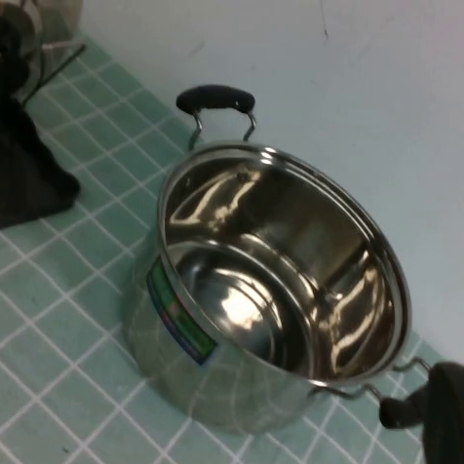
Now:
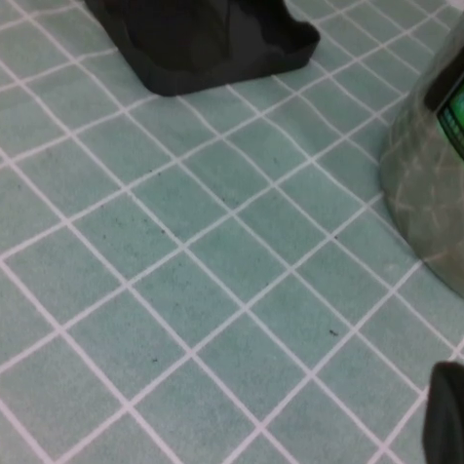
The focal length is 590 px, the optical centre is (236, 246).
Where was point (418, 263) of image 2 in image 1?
[143, 382]
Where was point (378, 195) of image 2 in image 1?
[118, 324]
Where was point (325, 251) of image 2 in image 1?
[68, 378]
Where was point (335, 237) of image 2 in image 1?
[78, 365]
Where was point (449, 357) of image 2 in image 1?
[157, 458]
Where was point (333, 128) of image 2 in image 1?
[89, 264]
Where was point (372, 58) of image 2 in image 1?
[130, 197]
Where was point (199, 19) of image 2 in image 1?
out of view
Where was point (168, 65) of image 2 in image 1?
out of view
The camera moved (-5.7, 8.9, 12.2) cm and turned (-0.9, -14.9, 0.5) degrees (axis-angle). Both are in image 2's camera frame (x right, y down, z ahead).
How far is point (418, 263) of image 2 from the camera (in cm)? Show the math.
Match in image 1: (143, 382)
Lens distortion: small
Without the rotation = (143, 382) rotated by (0.9, 14.9, -0.5) degrees = (299, 371)
Shift in x = 299 − 418 = -119 px
Pixels from centre = 299 − 236 = 63 px
Depth = (focal length × move right − pixels from centre × move ahead) ÷ shift = (590 × (-5.7) − 63 × 12.2) ÷ (-119) = (-3363 − 768.6) ÷ (-119) = -4131.6 ÷ (-119) = 34.7 cm
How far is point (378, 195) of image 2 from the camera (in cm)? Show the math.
Match in image 1: (118, 324)
Lens distortion: small
Without the rotation = (118, 324) rotated by (0.9, 14.9, -0.5) degrees = (274, 314)
Shift in y = 314 − 195 = 119 px
Pixels from centre = 314 − 246 = 68 px
Depth = (focal length × move down − pixels from centre × move ahead) ÷ shift = (590 × 8.9 − 68 × 12.2) ÷ 119 = (5251 − 829.6) ÷ 119 = 4421.4 ÷ 119 = 37.2 cm
